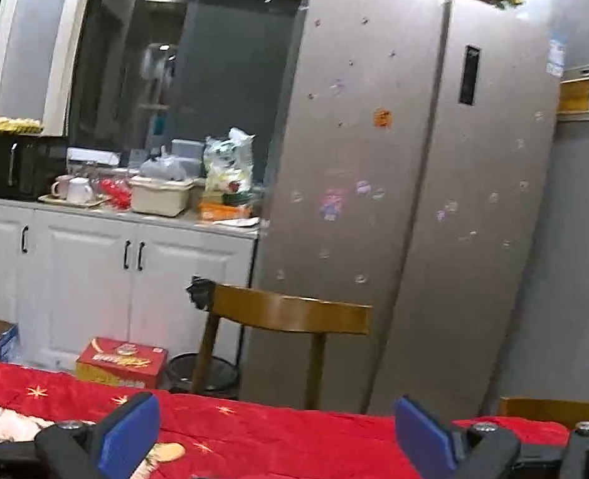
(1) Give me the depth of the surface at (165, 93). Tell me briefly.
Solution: Along the camera's viewing axis, the surface at (165, 93) is 2.153 metres out.
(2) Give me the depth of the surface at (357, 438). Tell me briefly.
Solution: Along the camera's viewing axis, the surface at (357, 438) is 0.596 metres out.
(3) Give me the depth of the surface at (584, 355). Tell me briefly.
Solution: Along the camera's viewing axis, the surface at (584, 355) is 1.241 metres out.
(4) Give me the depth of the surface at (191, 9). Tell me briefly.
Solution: Along the camera's viewing axis, the surface at (191, 9) is 2.069 metres out.
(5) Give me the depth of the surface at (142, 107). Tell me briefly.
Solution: Along the camera's viewing axis, the surface at (142, 107) is 2.160 metres out.
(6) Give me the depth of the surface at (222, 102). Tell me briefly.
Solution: Along the camera's viewing axis, the surface at (222, 102) is 2.158 metres out.
